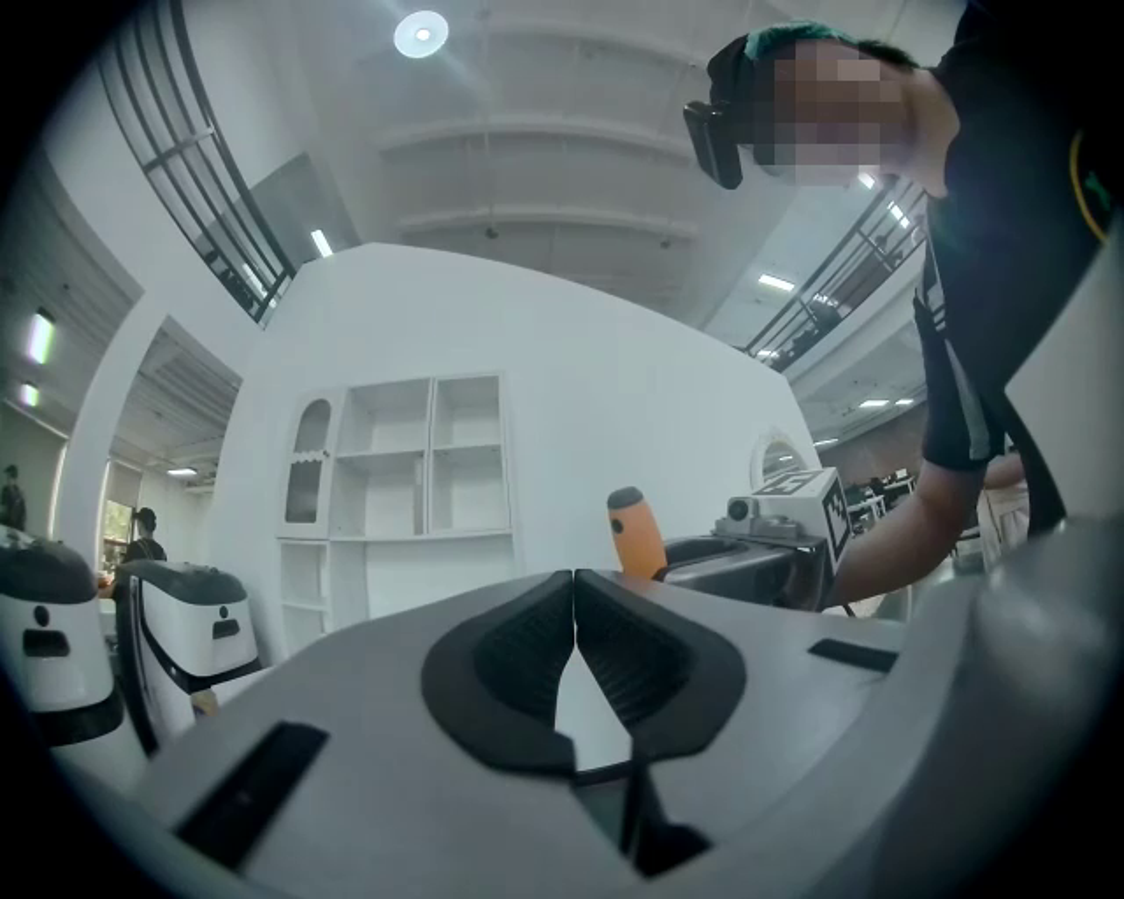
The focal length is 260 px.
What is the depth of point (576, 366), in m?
1.447
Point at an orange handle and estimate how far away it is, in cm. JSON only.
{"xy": [634, 534], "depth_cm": 14.0}
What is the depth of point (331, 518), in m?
0.785
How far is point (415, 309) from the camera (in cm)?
146.5
